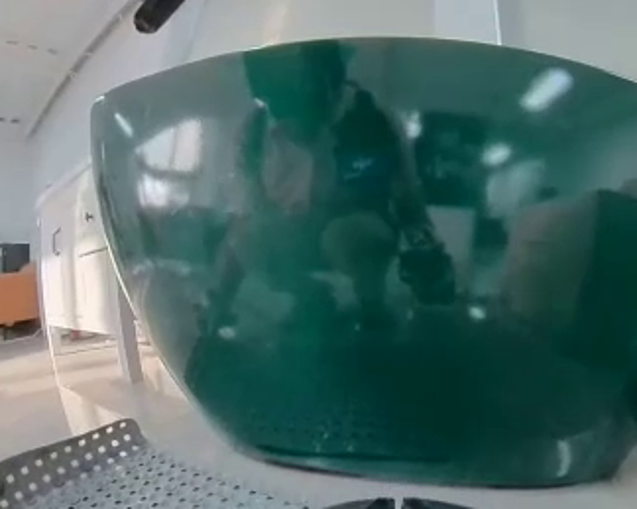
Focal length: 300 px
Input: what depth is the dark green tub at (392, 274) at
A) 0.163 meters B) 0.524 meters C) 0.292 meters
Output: C) 0.292 meters
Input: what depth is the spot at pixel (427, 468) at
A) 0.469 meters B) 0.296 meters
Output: B) 0.296 meters
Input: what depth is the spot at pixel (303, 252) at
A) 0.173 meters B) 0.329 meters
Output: B) 0.329 meters
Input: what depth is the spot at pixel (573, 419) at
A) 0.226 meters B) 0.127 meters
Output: A) 0.226 meters
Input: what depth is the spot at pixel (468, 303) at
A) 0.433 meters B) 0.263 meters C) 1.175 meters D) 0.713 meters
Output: B) 0.263 meters
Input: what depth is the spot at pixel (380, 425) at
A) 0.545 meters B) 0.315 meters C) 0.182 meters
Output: B) 0.315 meters
